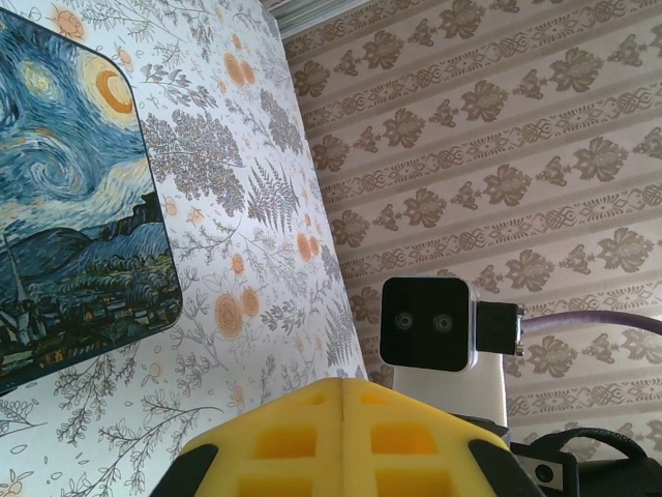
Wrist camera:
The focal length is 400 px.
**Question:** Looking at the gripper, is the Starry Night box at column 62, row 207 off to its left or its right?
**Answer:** Left

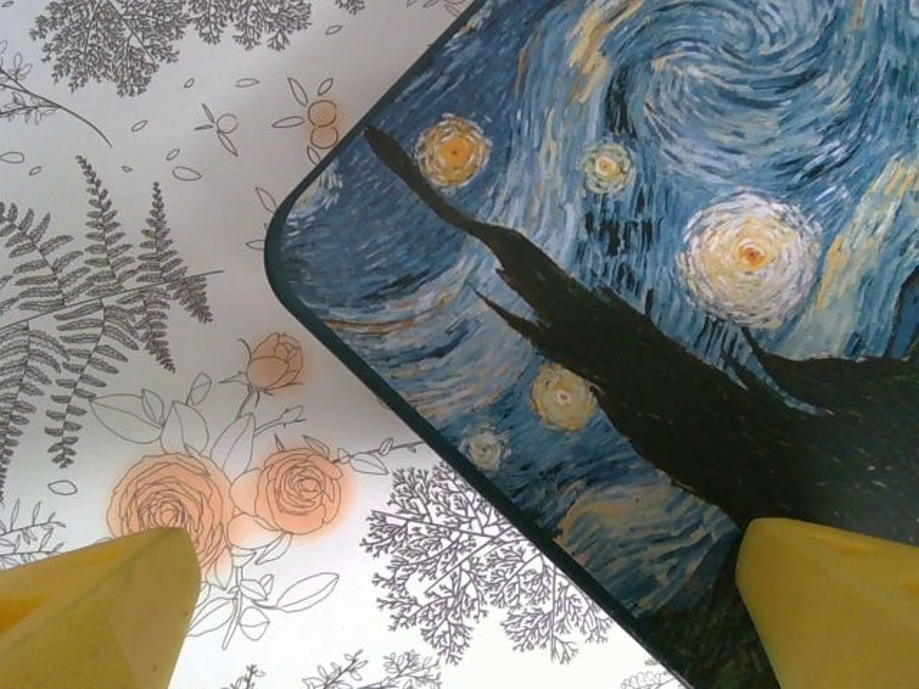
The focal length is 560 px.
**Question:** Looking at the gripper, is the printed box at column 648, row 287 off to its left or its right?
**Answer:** Right

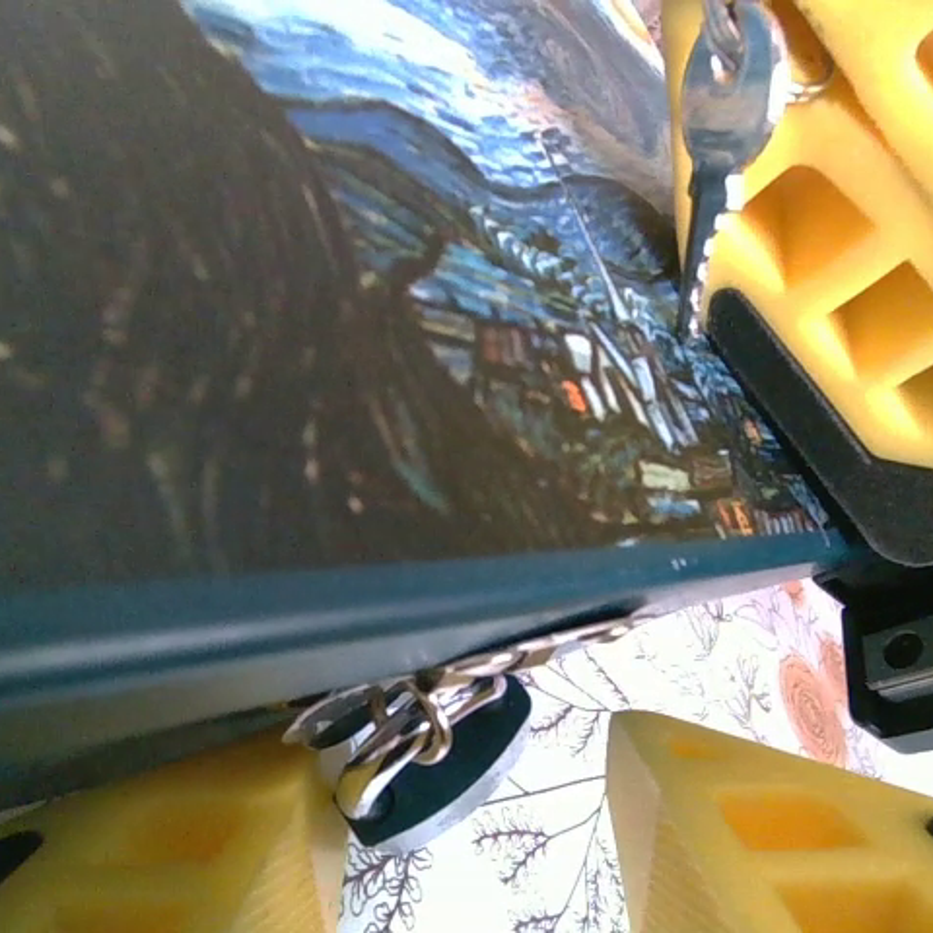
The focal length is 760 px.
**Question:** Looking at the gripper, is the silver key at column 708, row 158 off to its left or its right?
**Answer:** Right

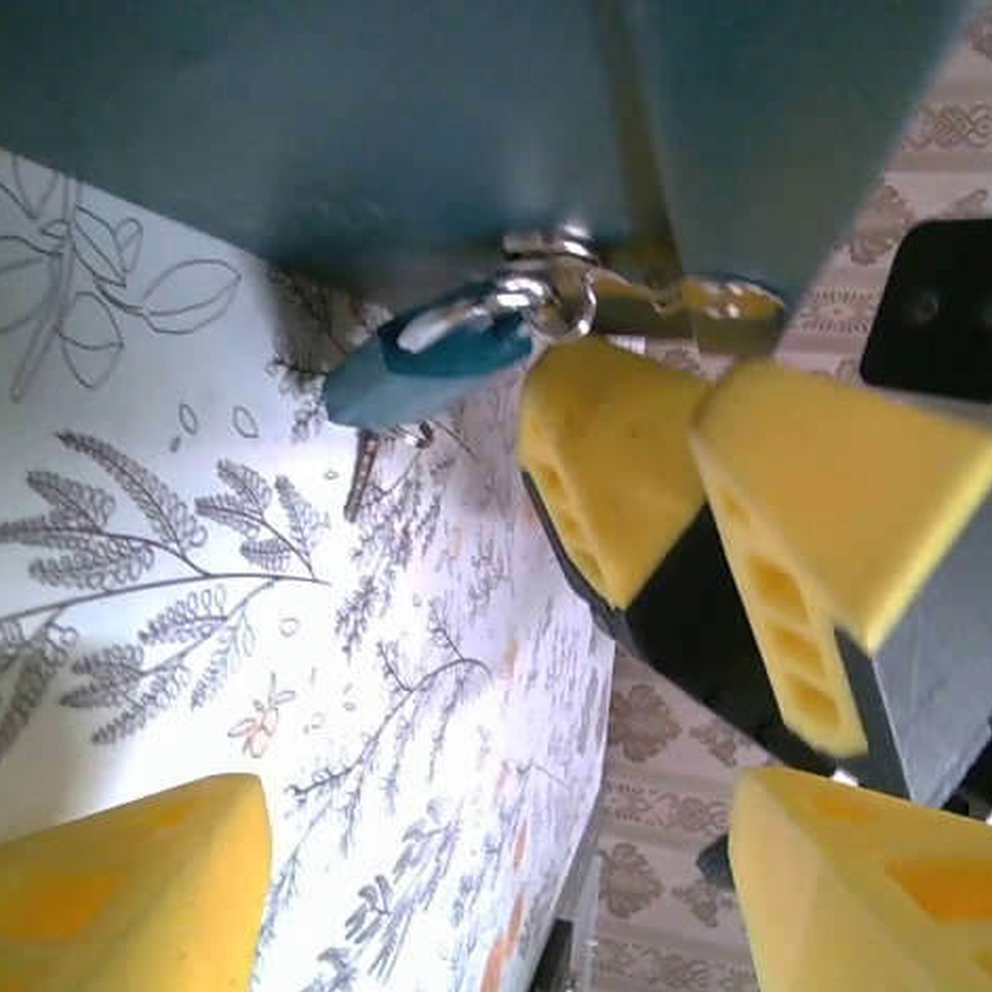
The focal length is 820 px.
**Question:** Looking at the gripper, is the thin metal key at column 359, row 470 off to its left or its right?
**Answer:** Left

